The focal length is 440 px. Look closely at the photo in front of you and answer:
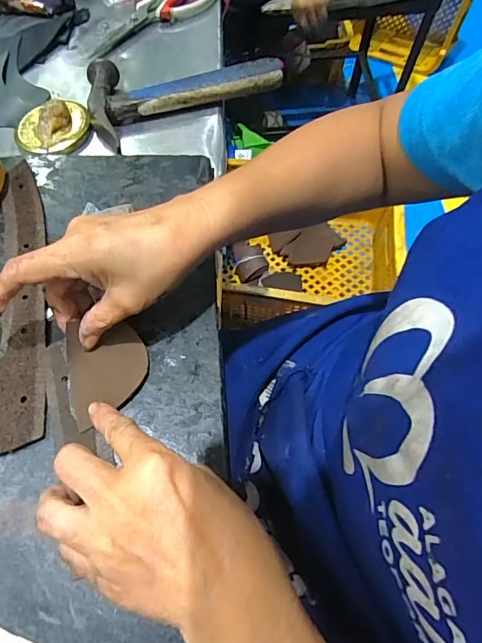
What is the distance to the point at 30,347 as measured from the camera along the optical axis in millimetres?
279

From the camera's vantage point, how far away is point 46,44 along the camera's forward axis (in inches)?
19.51

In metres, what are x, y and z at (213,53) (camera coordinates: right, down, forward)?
(-0.037, -0.327, 0.504)

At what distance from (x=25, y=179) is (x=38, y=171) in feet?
0.05

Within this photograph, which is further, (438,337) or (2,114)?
(2,114)

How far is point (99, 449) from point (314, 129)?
267 mm

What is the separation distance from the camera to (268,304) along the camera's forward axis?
92.6 centimetres

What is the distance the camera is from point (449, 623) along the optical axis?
0.18 metres

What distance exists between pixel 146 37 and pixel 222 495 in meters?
0.55

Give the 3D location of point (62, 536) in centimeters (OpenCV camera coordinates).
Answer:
(-8.5, 9.8, 19.9)

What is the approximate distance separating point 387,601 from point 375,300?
9.74 inches

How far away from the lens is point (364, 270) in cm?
107.6

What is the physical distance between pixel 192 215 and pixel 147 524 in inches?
6.43

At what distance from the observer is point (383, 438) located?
0.23 m

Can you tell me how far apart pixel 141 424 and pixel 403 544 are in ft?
0.48

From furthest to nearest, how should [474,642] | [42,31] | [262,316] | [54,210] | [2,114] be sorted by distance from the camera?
1. [262,316]
2. [42,31]
3. [2,114]
4. [54,210]
5. [474,642]

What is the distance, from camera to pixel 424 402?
20.1 cm

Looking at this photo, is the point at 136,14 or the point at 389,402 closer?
the point at 389,402

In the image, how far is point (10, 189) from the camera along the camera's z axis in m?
0.34

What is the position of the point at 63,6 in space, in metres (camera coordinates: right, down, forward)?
(-0.241, -0.427, 0.518)

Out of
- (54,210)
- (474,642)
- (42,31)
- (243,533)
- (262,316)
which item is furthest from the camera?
(262,316)

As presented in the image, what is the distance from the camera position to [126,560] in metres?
0.19

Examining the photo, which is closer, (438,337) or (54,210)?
(438,337)
